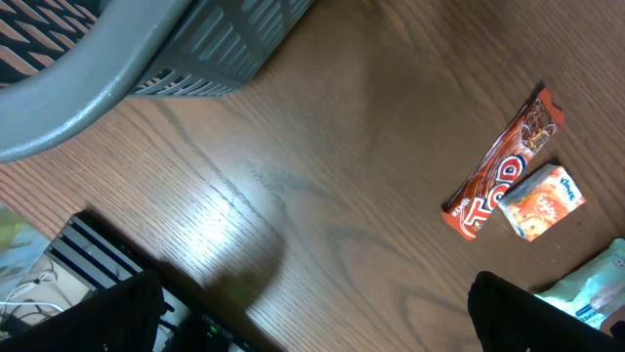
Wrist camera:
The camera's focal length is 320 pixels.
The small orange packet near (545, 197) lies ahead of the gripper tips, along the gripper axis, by 220 mm.
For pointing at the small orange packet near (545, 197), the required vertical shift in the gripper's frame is down.
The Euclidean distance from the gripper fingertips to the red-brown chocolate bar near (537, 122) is 351 mm.
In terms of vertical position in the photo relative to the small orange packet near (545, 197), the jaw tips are further down.
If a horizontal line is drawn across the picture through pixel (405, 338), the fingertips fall above it.
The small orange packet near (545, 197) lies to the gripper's right.
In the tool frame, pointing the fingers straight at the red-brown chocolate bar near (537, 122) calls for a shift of 238 mm to the right and 24 mm down.
